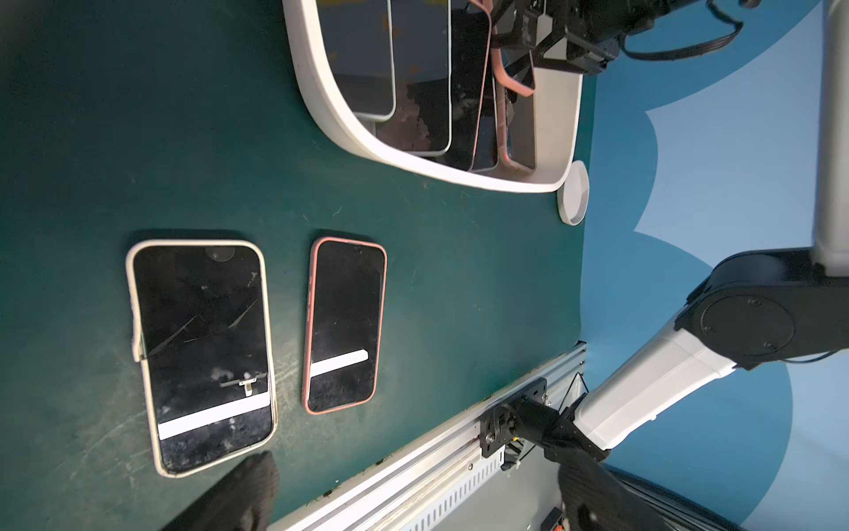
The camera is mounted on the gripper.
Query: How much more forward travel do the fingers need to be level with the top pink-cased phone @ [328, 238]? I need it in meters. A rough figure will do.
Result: That'd be 0.18 m.
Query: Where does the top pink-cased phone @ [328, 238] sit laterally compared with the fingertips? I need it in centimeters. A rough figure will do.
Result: Something like 8 cm left.
